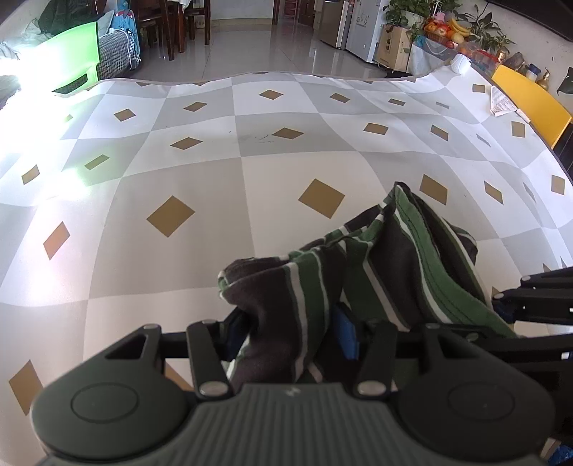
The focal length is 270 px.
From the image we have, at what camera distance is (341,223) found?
0.925 ft

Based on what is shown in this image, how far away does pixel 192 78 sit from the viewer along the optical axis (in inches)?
50.98

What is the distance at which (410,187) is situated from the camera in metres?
0.33

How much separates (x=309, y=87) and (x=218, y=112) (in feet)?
0.84

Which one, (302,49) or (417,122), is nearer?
(417,122)

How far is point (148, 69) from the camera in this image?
140.7 cm

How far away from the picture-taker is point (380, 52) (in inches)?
63.38

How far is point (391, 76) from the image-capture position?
4.925 ft

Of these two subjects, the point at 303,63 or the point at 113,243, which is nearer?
the point at 113,243

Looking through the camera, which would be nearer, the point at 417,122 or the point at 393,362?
the point at 393,362

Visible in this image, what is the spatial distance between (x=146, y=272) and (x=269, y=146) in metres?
0.25

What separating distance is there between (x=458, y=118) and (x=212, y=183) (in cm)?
67.9

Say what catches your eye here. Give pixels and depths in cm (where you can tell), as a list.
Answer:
- green bin (71,68)
- striped garment (389,266)
- desk (178,172): 31.3 cm

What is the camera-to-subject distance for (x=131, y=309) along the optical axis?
0.20m

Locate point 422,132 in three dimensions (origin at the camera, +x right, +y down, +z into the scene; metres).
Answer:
(0.266, -0.236, 0.465)

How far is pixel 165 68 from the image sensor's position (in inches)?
55.88

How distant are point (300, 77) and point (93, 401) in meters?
0.78

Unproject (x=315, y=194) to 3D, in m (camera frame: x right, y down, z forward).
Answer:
(0.027, -0.061, 0.304)
